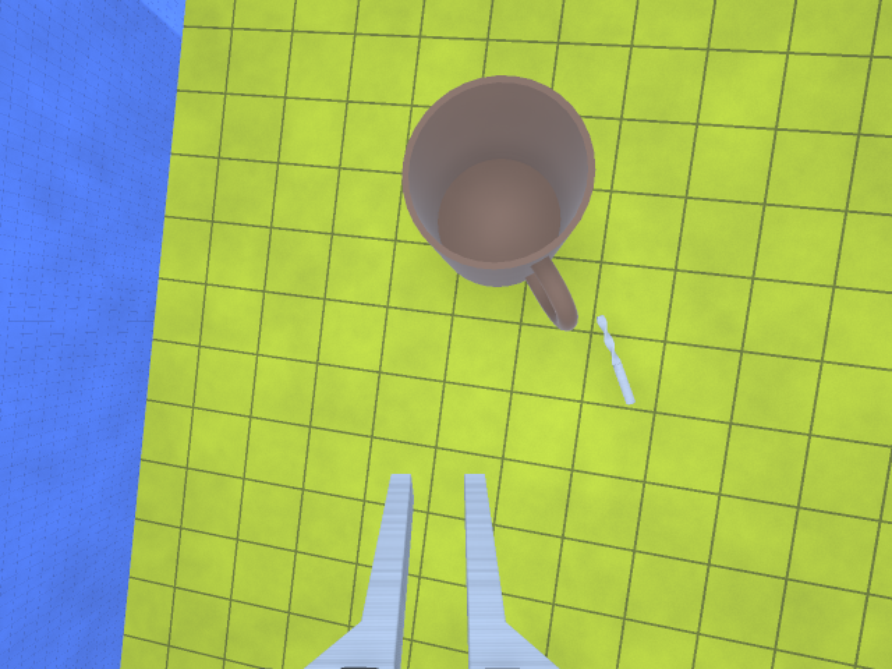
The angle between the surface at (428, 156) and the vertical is 0 deg.
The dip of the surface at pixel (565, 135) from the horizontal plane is 90 deg.
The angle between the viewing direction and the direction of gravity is 8 deg.
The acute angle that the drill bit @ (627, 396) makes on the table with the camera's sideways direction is 71 deg.
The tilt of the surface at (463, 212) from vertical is 90 deg.
